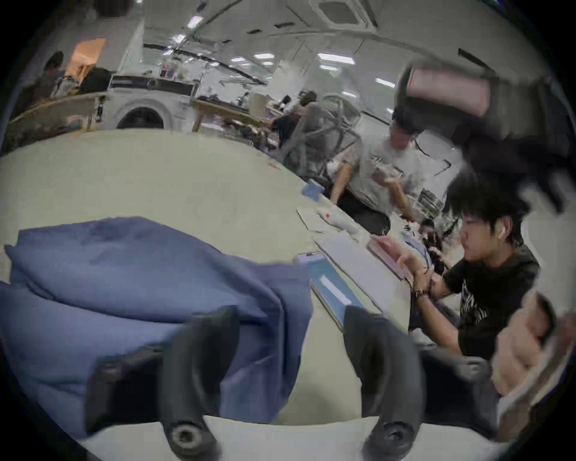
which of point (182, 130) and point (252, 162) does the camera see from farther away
My answer is point (182, 130).
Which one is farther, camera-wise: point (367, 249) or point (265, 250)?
Point (367, 249) is farther.
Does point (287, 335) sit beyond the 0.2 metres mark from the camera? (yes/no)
no
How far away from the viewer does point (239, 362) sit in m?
0.125 metres, roughly.
